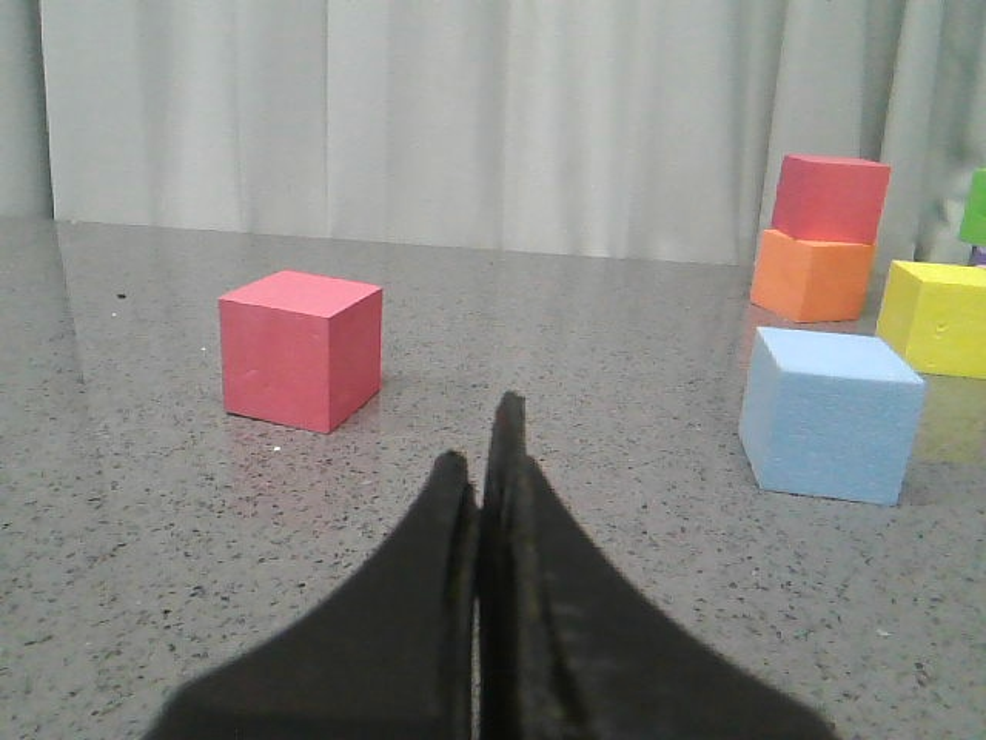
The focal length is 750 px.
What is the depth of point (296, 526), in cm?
29.6
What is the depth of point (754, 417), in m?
0.36
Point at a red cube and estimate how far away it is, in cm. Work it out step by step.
Pixel: (299, 332)
Endpoints: (222, 352), (379, 352)
Size in pixels = 379 - 222 = 157 px
True size ~ 7.9 cm
Depth = focal length * true size / size in pixels = 750 * 7.9 / 157 = 37.7 cm
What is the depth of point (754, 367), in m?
0.37
